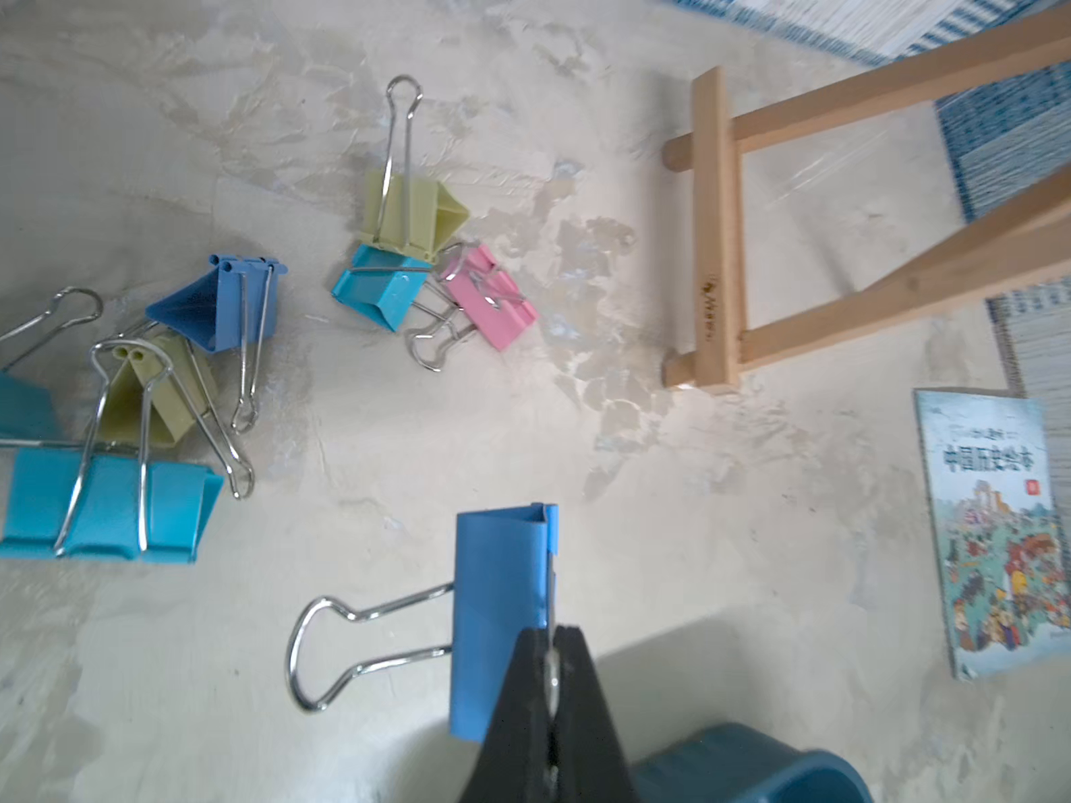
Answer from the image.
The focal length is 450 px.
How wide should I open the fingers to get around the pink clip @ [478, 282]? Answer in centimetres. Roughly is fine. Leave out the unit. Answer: 3
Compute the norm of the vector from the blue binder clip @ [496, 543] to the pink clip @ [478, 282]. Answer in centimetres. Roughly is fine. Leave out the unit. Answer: 16
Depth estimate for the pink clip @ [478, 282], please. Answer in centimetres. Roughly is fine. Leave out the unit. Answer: 24
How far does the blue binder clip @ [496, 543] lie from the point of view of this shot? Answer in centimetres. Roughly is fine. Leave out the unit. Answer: 11
